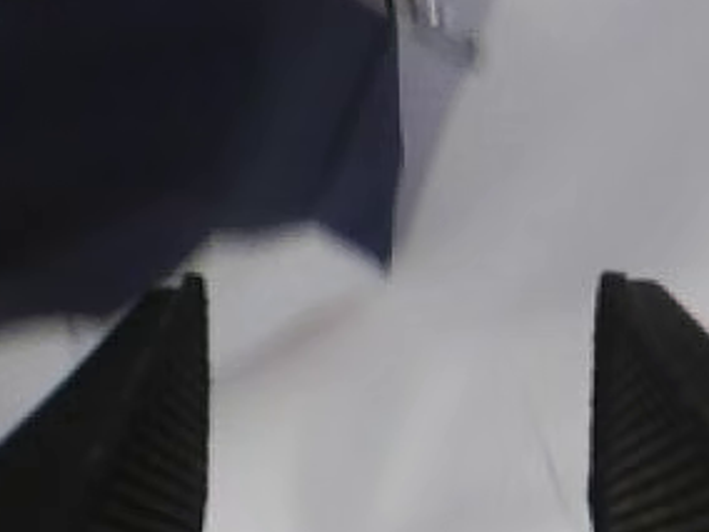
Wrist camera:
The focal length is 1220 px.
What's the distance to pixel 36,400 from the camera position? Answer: Approximately 0.338 m
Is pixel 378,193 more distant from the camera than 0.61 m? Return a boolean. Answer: False
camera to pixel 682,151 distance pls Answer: Approximately 0.307 m
